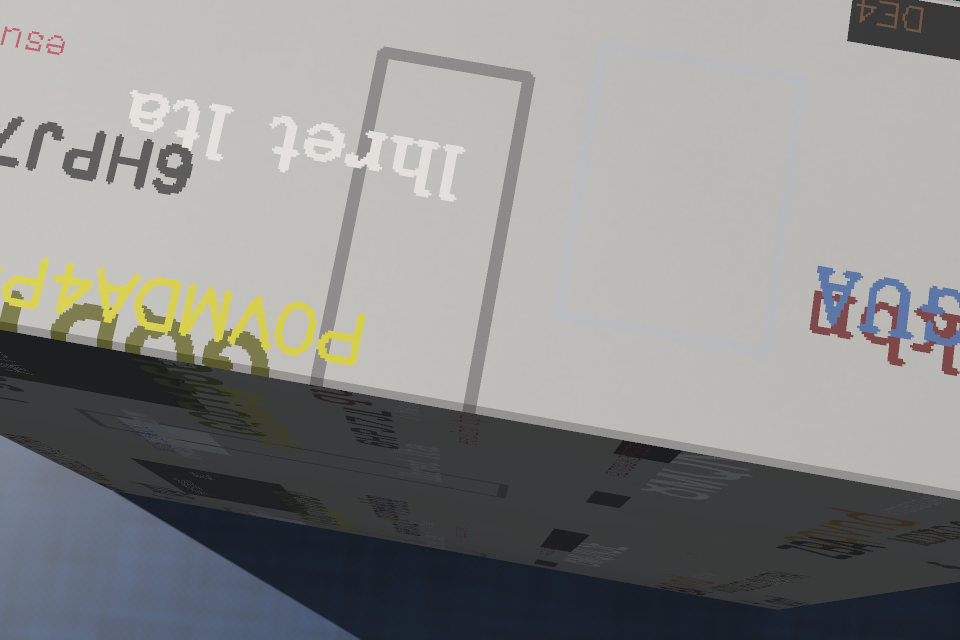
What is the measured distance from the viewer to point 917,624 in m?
0.379

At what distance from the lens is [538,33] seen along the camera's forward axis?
17.4 cm

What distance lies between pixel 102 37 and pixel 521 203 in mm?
52

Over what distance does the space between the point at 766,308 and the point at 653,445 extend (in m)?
0.020

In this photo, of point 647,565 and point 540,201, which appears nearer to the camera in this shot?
point 540,201

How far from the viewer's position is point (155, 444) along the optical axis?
255 mm

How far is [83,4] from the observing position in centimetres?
17.4

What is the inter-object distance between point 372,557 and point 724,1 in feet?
0.768

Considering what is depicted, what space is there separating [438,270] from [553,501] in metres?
0.076

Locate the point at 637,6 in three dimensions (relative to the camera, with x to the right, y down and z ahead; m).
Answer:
(0.018, -0.037, 0.175)

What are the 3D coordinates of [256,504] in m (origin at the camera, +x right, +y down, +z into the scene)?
(-0.051, 0.042, 0.344)

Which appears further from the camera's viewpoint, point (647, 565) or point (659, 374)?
point (647, 565)

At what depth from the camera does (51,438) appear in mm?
277

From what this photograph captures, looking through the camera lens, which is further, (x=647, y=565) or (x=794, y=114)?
(x=647, y=565)

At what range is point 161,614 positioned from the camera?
14.82 inches

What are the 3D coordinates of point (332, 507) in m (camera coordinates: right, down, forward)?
(-0.031, 0.040, 0.316)

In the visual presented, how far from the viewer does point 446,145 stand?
0.171 m

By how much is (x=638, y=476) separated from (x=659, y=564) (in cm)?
12.6

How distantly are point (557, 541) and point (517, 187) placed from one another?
5.65 inches

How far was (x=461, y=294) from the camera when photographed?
0.167 metres

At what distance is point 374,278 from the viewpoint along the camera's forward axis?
16.7 centimetres
